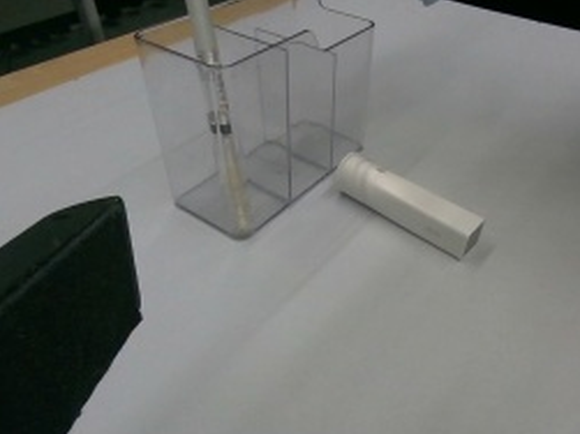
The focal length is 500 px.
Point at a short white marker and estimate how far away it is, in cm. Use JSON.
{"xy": [410, 204], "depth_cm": 27.8}
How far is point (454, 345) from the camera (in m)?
0.233
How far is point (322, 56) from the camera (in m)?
0.266
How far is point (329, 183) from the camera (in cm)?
32.4
